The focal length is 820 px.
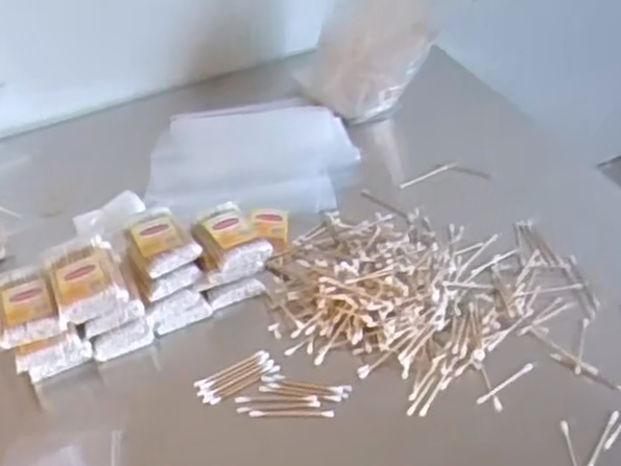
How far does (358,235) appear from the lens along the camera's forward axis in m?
0.841

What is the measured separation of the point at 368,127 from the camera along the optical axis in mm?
1028

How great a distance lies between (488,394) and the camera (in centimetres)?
72.3

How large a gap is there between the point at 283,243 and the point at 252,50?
0.307m

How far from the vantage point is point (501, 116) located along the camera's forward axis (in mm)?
1616

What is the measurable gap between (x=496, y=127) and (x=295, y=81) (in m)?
0.730

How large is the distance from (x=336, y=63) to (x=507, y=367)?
0.412 m

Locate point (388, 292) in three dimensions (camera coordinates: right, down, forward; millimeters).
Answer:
(72, 55, 760)

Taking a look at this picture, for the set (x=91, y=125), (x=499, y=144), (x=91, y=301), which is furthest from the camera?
(x=499, y=144)

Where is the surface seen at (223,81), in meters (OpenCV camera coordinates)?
(-0.109, -0.190, 1.024)

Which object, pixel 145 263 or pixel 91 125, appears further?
pixel 91 125

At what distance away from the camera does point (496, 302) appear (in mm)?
786

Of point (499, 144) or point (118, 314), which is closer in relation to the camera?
point (118, 314)

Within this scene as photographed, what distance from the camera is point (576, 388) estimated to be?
0.727 m

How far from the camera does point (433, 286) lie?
78.3 centimetres

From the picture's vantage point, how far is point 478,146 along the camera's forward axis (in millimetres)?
1676

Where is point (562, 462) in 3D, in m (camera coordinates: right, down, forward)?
(0.211, 0.193, 0.692)

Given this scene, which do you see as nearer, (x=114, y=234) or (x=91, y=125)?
(x=114, y=234)

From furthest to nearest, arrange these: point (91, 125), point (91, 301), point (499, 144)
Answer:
point (499, 144) > point (91, 125) > point (91, 301)

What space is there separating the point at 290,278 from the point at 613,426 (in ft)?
1.053

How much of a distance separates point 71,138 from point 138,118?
0.085m

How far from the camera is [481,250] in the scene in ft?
2.776

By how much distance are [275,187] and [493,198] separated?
0.821 meters
